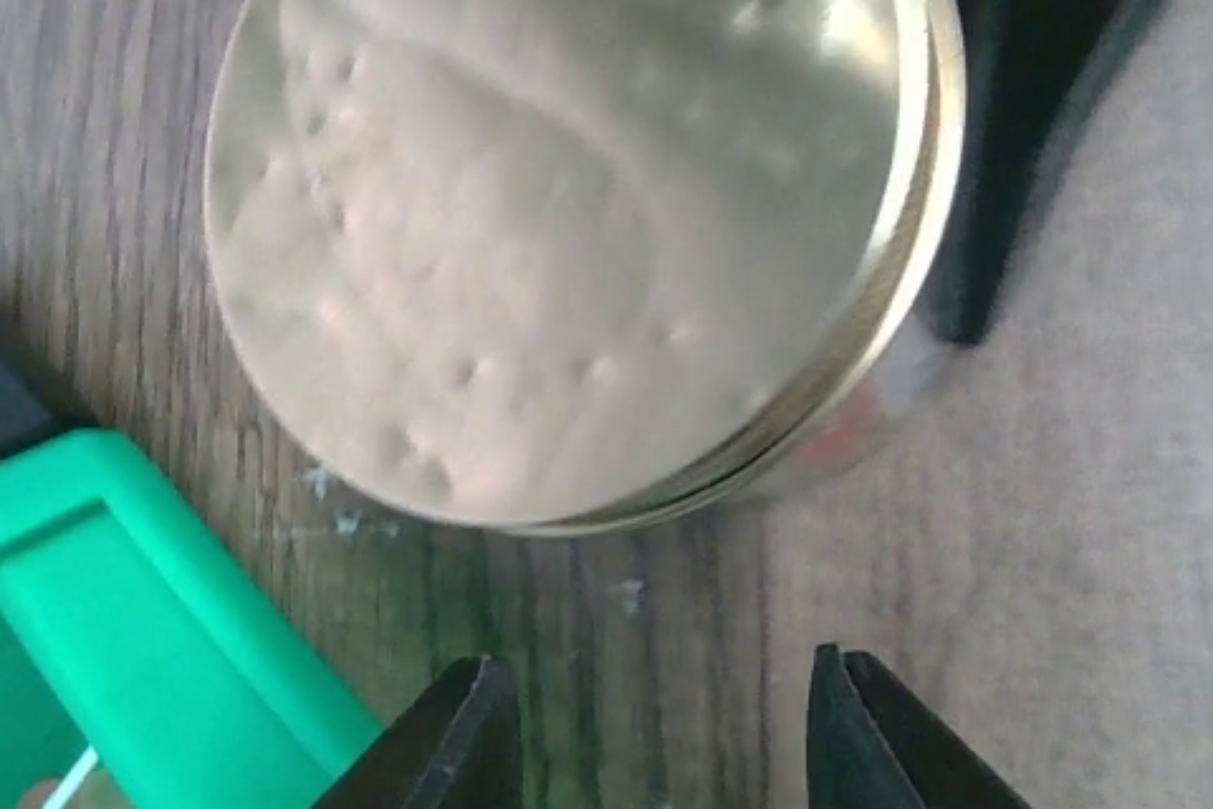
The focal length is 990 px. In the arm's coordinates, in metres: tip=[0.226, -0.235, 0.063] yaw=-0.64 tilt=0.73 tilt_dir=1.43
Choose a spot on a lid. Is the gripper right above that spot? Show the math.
Lid: at (567, 142)
Going straight down, the gripper lands at: (814, 655)
Offset right in the picture ≈ -0.006 m
Offset up in the picture ≈ 0.054 m
Picture right, in the arm's axes = (cos(yaw), sin(yaw)) = (cos(-0.64), sin(-0.64)) = (0.802, -0.597)
Picture up, in the arm's axes = (-sin(yaw), cos(yaw)) = (0.597, 0.802)
Move = offset right × picture right + offset up × picture up = -0.006 × (0.802, -0.597) + 0.054 × (0.597, 0.802) = (0.027, 0.047) m
New position = tip + move = (0.226, -0.235) + (0.027, 0.047) = (0.253, -0.188) m
Length of the move = √(0.027² + 0.047²) = 0.054 m
Lined up (within 0.02 m)? 0.054 ≥ 0.02, so no
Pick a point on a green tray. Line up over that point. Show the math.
Green tray: at (39, 610)
Going straight down, the gripper lands at: (814, 655)
Offset right in the picture ≈ -0.103 m
Offset up in the picture ≈ 0.007 m
Picture right, in the arm's axes = (cos(yaw), sin(yaw)) = (cos(-0.64), sin(-0.64)) = (0.802, -0.597)
Picture up, in the arm's axes = (-sin(yaw), cos(yaw)) = (0.597, 0.802)
Move = offset right × picture right + offset up × picture up = -0.103 × (0.802, -0.597) + 0.007 × (0.597, 0.802) = (-0.078, 0.067) m
New position = tip + move = (0.226, -0.235) + (-0.078, 0.067) = (0.148, -0.168) m
Length of the move = √((-0.078)² + 0.067²) = 0.103 m
Lined up to begin with (within 0.02 m)? 0.103 ≥ 0.02, so no
